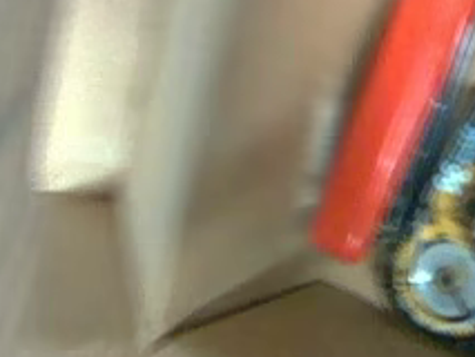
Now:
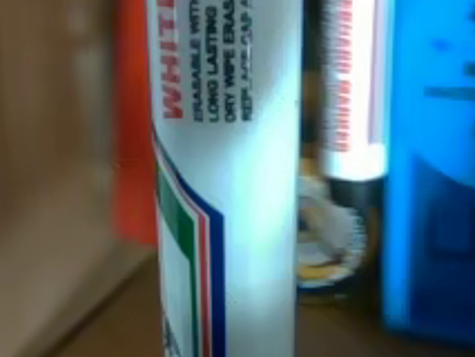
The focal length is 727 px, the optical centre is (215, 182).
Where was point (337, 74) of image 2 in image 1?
out of view
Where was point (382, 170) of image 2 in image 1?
out of view
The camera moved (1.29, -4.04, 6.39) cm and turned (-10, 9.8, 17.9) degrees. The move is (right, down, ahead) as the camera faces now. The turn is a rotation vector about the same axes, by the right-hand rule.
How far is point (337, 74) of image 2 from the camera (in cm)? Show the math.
Match in image 1: out of view, so can't triangulate
Depth by eye ≈ 15.7 cm
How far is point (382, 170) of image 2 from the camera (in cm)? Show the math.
Match in image 1: out of view, so can't triangulate
Depth by eye ≈ 16.4 cm
